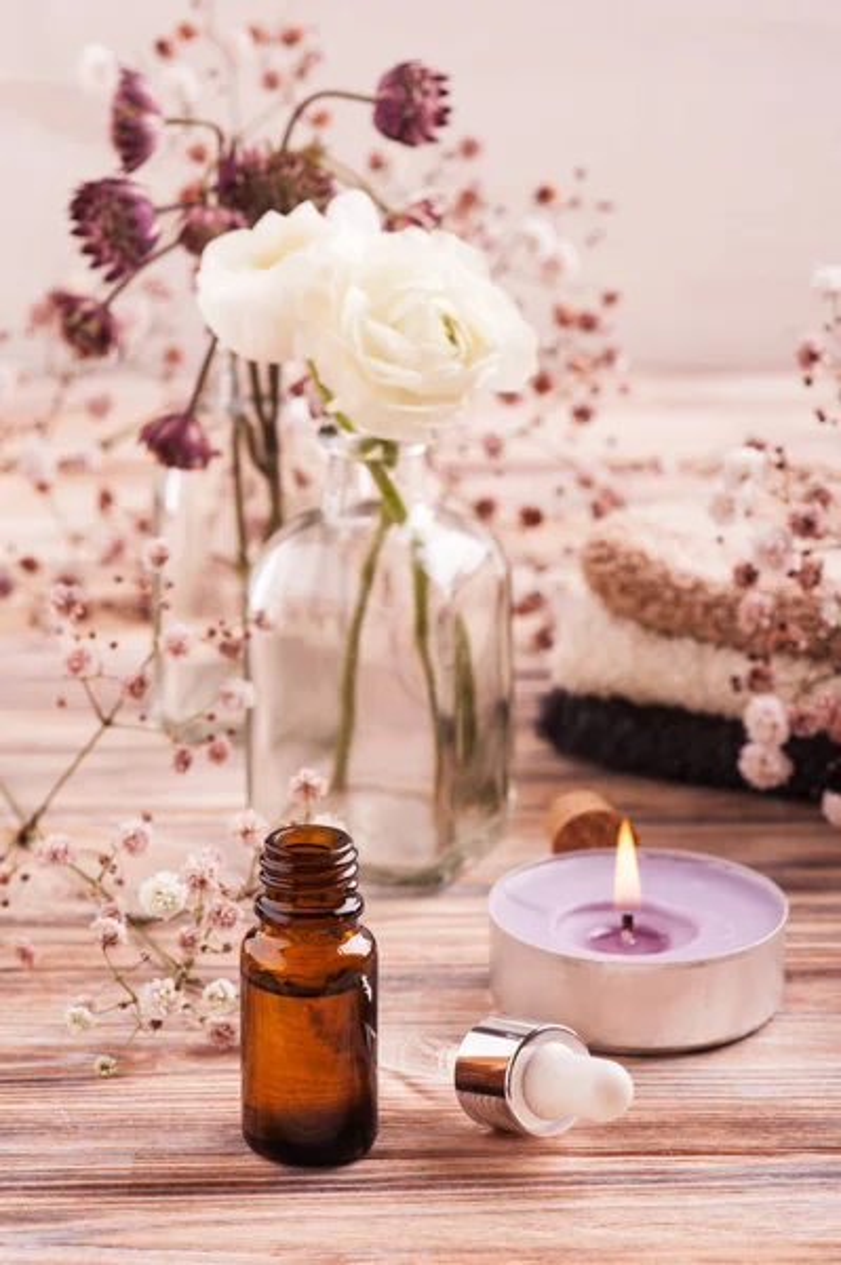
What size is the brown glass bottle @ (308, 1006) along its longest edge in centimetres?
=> Roughly 5.9 cm.
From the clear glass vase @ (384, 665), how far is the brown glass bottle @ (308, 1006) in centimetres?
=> Roughly 13.8 cm in a straight line.
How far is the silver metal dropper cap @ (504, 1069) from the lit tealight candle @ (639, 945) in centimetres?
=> About 6.4 cm.
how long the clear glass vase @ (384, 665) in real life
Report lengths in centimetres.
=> My estimate is 9.9 cm.
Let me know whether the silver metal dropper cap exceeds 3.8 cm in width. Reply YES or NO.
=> NO.
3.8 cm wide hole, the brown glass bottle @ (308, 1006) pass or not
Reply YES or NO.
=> YES.
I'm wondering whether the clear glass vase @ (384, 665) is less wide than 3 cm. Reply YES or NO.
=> NO.
